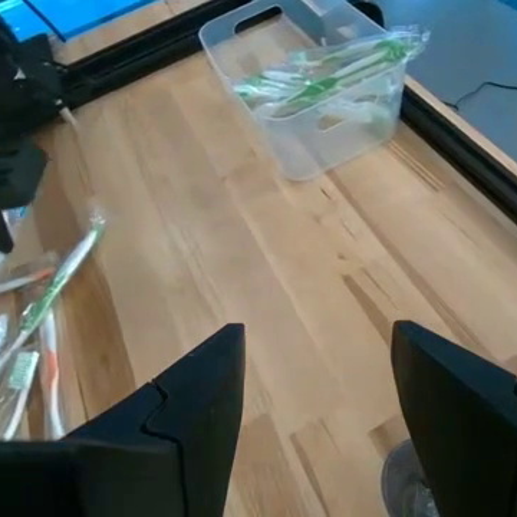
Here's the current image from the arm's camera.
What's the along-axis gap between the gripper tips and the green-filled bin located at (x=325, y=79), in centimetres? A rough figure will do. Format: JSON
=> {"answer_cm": 36}
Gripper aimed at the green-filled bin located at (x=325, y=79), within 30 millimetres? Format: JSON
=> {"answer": false}
